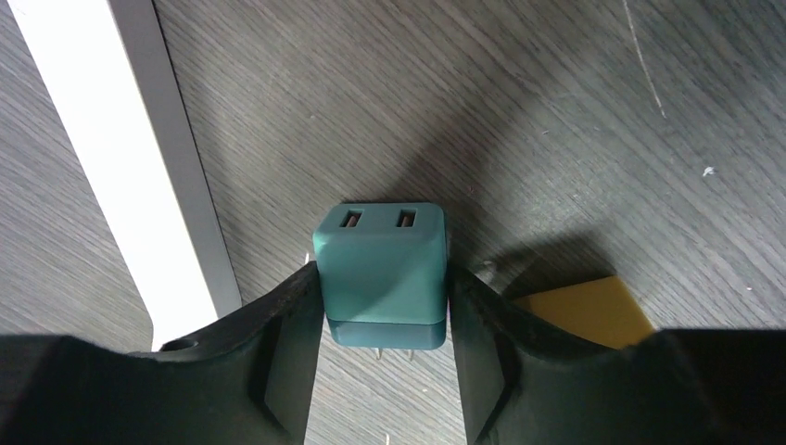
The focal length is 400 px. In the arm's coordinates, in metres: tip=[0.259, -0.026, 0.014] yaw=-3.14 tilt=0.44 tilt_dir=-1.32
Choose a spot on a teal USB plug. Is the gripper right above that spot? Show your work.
Teal USB plug: at (380, 241)
Spot straight below the gripper: (386, 273)
Offset right in the image ≈ 0.001 m
Offset up in the image ≈ 0.026 m
Image right, in the arm's axes = (cos(yaw), sin(yaw)) = (cos(-3.14), sin(-3.14)) = (-1.000, -0.002)
Image up, in the arm's axes = (-sin(yaw), cos(yaw)) = (0.002, -1.000)
Move = offset right · image right + offset up · image up = 0.001 · (-1.000, -0.002) + 0.026 · (0.002, -1.000) = (-0.001, -0.026) m
New position = tip + move = (0.259, -0.026) + (-0.001, -0.026) = (0.258, -0.052) m
Length of the move = √((-0.001)² + (-0.026)²) = 0.026 m
Lined up (within 0.02 m)? 0.026 ≥ 0.02, so no
